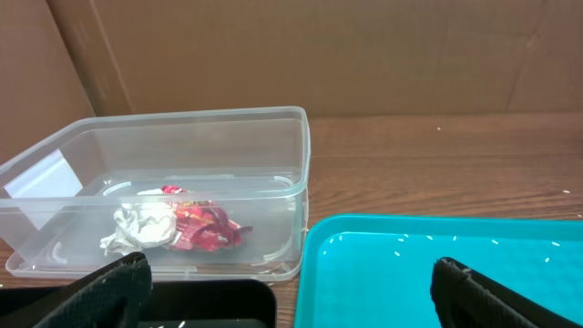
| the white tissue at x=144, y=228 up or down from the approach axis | Down. |
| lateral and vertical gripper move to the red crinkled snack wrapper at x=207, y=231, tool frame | Left by 3.0 inches and down by 4.0 inches. |
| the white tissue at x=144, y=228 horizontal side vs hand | Left. |
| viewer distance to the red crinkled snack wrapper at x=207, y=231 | 10.6 inches. |
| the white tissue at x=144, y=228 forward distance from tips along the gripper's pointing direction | 6.4 inches. |
